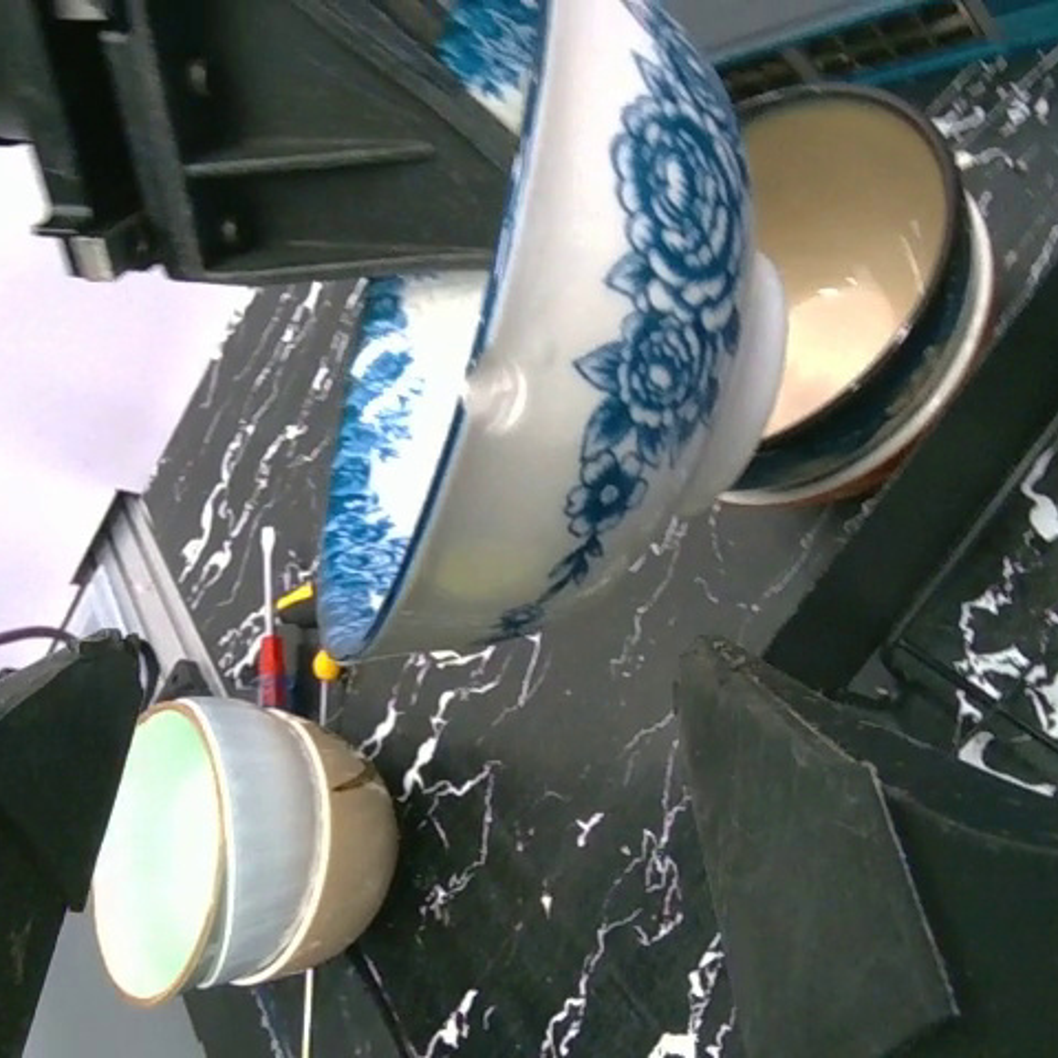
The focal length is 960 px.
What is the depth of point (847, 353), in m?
0.30
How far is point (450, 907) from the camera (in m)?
0.41
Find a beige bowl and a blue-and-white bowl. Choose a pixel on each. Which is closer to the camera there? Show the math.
Beige bowl: at (355, 860), depth ≈ 39.6 cm
Blue-and-white bowl: at (563, 386), depth ≈ 10.7 cm
Compare the depths: 10.7 < 39.6
Closer to the camera: blue-and-white bowl
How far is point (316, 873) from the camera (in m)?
0.38
